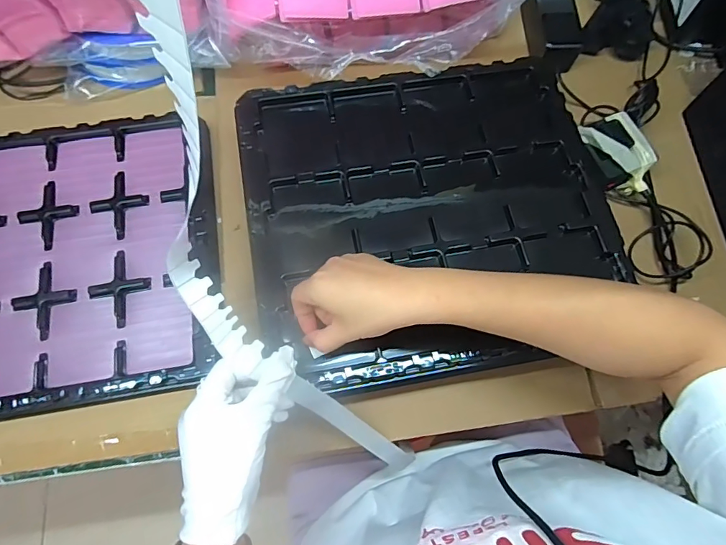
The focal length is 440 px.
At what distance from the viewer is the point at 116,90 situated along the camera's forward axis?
0.59 m

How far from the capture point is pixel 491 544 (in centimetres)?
30.5

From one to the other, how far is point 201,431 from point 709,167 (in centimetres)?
66.8

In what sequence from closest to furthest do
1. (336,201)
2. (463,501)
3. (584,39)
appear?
(463,501)
(336,201)
(584,39)

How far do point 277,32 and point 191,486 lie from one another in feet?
1.52

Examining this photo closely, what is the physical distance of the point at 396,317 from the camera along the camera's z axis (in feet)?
1.16

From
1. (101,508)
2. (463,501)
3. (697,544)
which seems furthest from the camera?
(101,508)

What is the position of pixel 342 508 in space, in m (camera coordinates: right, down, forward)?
(-0.024, 0.278, 0.521)

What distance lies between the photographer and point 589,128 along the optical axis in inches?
20.78

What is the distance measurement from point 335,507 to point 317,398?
0.21 m

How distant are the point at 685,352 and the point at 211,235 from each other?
18.44 inches

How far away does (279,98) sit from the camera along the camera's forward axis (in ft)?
1.66

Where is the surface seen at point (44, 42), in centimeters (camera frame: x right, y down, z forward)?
(-40.0, -28.8, 55.6)

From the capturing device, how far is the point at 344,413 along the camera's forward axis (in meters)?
0.42

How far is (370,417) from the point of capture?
0.47 meters

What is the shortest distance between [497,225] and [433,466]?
0.974 feet

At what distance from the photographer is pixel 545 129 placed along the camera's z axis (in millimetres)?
503

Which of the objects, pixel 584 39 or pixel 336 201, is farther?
pixel 584 39

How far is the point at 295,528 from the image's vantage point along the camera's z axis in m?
0.55

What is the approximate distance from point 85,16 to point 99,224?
239mm

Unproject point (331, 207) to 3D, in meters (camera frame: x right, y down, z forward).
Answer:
(-0.033, -0.069, 0.471)

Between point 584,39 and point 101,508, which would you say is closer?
point 584,39
